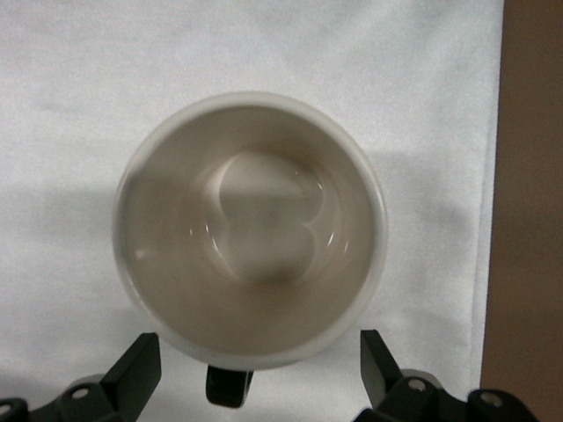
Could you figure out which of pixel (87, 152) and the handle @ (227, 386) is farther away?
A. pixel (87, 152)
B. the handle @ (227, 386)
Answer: A
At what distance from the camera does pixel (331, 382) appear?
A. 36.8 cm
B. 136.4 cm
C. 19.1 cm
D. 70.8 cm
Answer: C
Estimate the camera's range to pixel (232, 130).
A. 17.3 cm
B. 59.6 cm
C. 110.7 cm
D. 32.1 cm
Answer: A
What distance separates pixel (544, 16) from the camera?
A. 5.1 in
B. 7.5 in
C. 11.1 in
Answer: B
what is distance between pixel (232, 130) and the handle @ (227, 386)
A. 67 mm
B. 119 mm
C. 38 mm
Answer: B
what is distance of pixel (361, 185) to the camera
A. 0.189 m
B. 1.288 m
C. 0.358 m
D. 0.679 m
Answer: A
